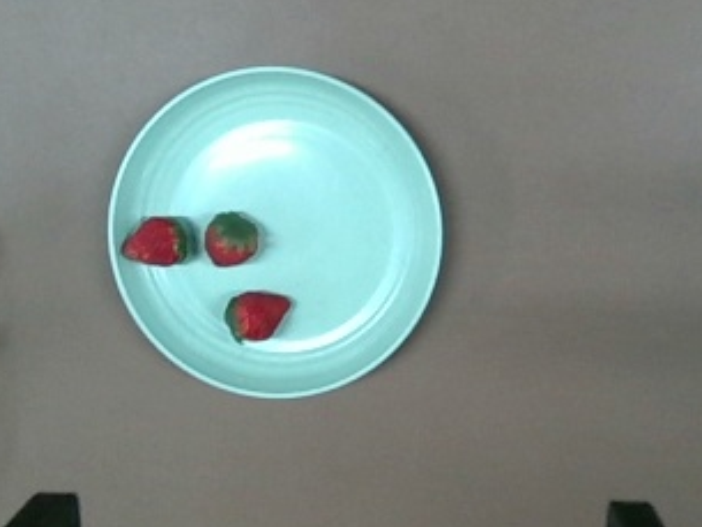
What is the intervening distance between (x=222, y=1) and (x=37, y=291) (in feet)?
0.709

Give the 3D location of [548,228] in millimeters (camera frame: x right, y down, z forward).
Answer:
(122, -21, 544)

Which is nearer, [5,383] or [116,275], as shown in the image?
[116,275]

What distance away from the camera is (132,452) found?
1.932 feet

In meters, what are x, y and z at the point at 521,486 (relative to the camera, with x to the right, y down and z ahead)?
(0.109, 0.142, 0.572)

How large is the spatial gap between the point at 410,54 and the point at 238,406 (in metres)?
0.246

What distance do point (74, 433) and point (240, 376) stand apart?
12.2 centimetres

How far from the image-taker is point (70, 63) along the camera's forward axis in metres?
0.550

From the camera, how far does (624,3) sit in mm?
518

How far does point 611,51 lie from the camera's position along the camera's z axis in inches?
20.60

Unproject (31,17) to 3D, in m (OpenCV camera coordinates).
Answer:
(-0.195, -0.151, 0.546)

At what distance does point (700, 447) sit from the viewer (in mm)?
559

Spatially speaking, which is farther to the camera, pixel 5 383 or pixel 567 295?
pixel 5 383

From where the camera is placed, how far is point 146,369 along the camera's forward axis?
57.9 cm

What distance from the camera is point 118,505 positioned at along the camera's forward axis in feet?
1.954

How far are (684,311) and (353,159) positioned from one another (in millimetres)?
226

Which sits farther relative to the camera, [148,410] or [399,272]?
[148,410]

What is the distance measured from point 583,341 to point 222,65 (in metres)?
0.281

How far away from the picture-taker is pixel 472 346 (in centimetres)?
56.0

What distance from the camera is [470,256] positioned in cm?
55.0
